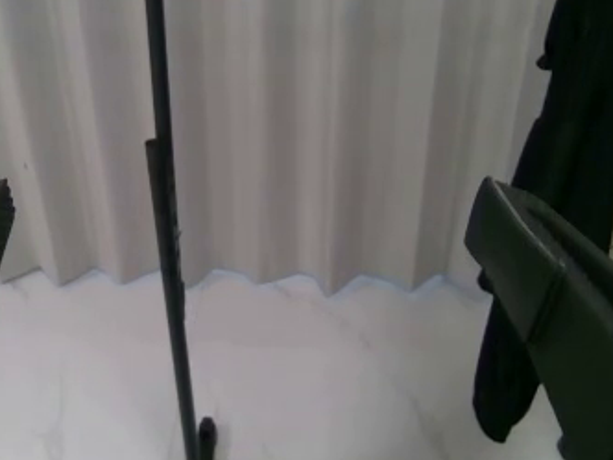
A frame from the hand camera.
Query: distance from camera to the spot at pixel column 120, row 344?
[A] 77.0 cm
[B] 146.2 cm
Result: [B]
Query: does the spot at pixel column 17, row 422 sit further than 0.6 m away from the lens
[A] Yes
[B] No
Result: [A]
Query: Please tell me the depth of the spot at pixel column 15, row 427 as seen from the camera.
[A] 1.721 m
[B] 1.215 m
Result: [B]
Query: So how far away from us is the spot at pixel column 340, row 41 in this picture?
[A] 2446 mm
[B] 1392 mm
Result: [B]
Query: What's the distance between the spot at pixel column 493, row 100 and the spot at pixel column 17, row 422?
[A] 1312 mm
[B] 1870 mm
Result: [A]
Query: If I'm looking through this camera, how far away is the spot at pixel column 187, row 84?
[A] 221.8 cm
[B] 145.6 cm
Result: [B]
